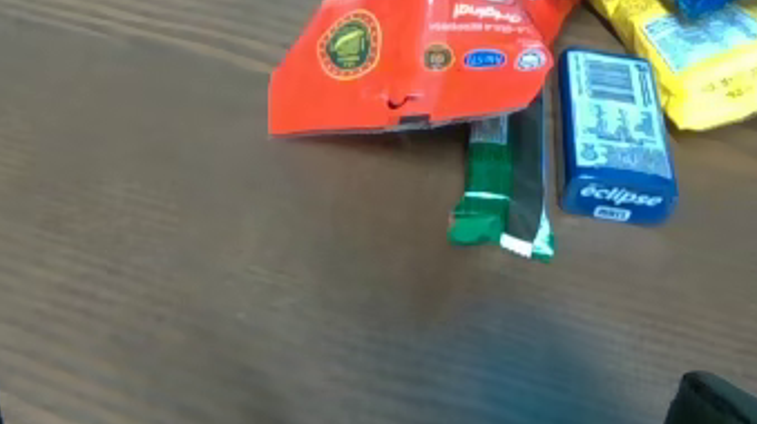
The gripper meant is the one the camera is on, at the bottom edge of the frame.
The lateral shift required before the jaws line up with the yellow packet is 177 mm right.
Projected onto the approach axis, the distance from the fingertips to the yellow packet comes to 214 mm.
